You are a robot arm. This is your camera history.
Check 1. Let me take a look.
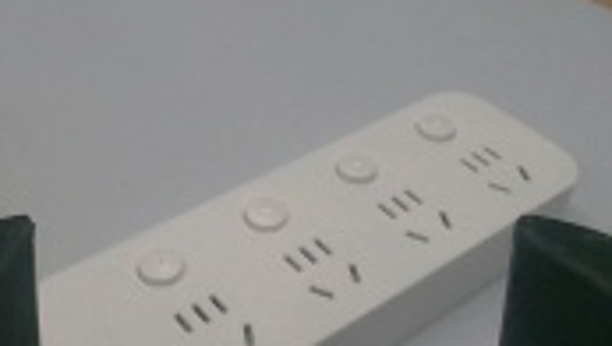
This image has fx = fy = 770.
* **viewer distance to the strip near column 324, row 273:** 24.6 centimetres
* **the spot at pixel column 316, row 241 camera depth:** 25.8 centimetres
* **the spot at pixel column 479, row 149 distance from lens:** 30.4 centimetres
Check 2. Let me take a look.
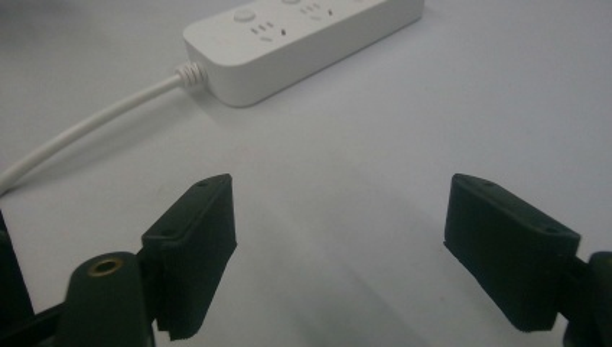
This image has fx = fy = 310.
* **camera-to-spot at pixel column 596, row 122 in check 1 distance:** 38.8 centimetres
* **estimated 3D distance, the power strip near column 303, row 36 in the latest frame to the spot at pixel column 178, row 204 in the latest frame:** 15.9 centimetres
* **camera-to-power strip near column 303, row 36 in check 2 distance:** 20.2 centimetres
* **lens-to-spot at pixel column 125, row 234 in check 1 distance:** 29.2 centimetres
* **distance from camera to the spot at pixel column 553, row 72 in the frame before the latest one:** 41.6 centimetres
